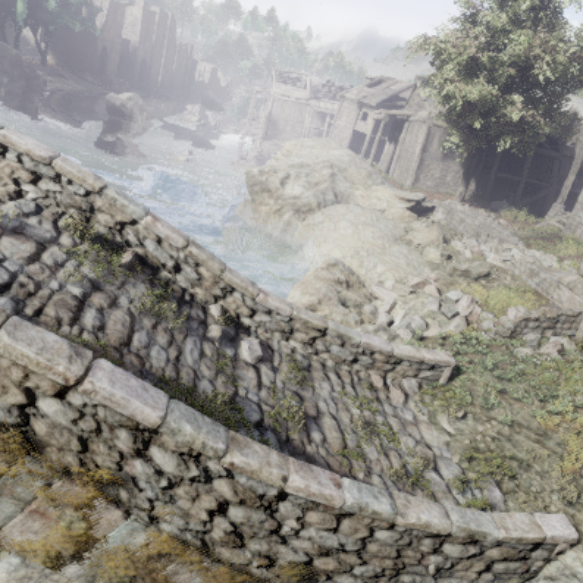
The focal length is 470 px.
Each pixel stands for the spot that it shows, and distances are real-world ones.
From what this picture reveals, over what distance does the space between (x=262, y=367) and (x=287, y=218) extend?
13.3 metres

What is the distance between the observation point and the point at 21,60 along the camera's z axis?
1533 inches

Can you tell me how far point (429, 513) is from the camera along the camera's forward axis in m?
5.60

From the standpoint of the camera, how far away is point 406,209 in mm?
19904

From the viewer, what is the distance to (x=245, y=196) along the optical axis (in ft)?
79.7

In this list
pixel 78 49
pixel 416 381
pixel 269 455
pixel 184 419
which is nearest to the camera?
pixel 184 419

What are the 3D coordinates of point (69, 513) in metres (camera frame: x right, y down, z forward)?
(-1.92, 1.93, 4.79)

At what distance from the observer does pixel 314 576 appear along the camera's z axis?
18.8 feet

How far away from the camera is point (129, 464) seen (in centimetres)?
470

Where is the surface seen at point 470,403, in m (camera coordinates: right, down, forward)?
(3.47, 2.11, 8.95)

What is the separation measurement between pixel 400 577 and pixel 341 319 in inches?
235

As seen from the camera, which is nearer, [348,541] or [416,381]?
[348,541]

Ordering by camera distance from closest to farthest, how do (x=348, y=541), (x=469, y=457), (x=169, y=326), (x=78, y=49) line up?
(x=348, y=541) < (x=169, y=326) < (x=469, y=457) < (x=78, y=49)

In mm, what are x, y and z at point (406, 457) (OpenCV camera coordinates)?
(1832, 2545, 7525)

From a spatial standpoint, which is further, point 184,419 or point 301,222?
point 301,222

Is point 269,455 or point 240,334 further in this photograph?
point 240,334

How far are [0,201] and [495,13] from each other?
25.6 meters

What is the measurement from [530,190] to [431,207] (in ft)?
45.6

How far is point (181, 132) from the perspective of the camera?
50.2 m

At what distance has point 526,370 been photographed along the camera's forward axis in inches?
376

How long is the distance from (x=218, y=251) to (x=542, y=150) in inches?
971

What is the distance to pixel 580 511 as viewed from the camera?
691 centimetres

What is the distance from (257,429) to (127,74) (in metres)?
78.8
